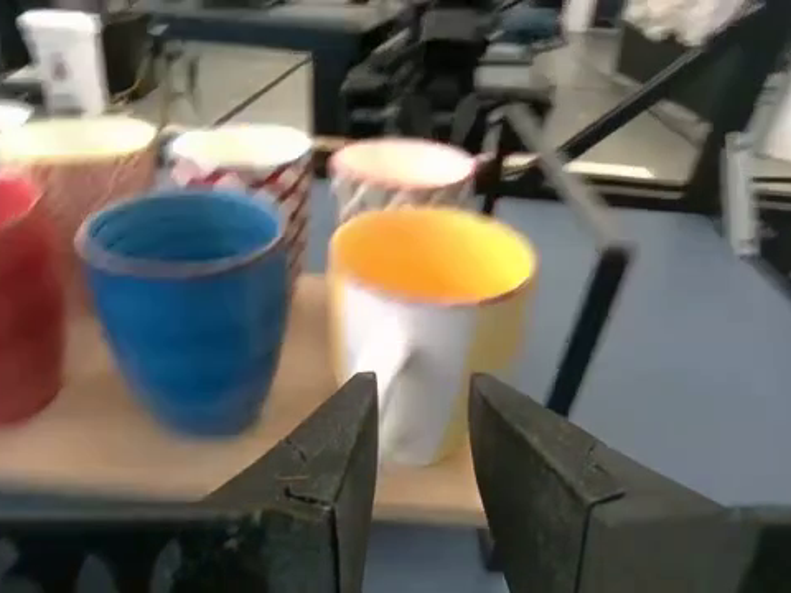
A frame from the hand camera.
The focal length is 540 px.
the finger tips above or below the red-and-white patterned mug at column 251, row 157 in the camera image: below
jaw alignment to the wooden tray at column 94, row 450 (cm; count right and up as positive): -14, -10
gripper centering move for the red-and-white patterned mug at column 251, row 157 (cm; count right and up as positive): -8, 3
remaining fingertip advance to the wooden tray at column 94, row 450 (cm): 12
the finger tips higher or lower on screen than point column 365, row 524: higher
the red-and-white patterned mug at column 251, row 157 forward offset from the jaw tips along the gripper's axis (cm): 21
